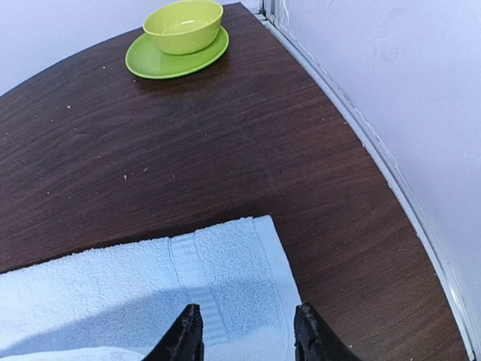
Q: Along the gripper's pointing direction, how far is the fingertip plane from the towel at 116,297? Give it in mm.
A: 63 mm
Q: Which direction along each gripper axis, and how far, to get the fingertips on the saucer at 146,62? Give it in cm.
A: Left: 14.1 cm, up: 11.1 cm, forward: 29.3 cm
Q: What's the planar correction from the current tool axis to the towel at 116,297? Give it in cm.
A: Left: 11.1 cm, down: 7.8 cm
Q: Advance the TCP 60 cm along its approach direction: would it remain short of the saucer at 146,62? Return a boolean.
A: False
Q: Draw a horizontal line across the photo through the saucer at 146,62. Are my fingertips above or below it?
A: Below
